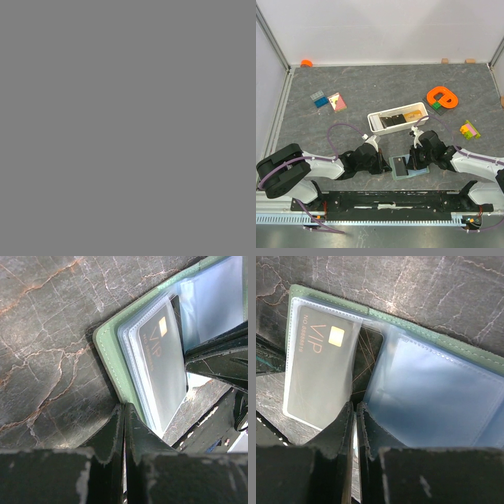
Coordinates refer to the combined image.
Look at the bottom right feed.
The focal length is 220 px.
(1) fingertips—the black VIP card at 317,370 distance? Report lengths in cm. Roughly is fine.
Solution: 3 cm.
